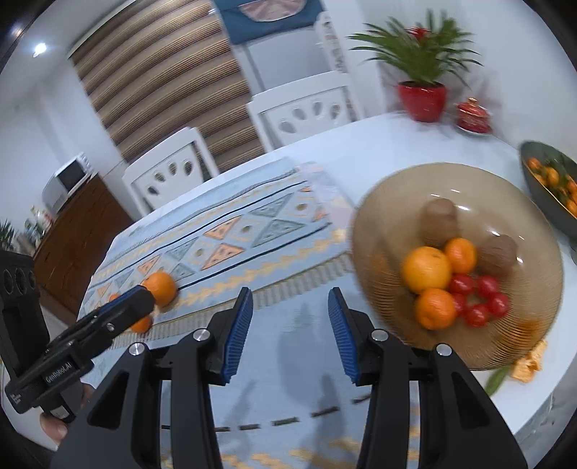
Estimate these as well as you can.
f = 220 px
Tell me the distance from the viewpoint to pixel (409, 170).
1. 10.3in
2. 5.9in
1.
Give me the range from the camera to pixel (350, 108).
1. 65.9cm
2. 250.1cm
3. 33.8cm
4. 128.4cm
1.
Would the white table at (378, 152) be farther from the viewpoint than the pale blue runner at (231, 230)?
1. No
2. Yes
2.
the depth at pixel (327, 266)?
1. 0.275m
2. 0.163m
1.
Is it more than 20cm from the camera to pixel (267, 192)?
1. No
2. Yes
2.
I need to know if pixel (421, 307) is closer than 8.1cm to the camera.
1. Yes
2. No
2.
